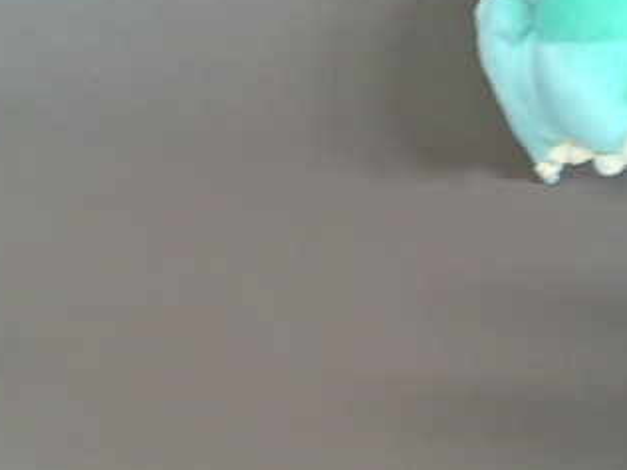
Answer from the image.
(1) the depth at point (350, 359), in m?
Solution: about 0.582 m
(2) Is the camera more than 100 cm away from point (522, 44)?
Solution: no
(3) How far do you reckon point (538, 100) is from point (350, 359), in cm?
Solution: about 24.1 cm
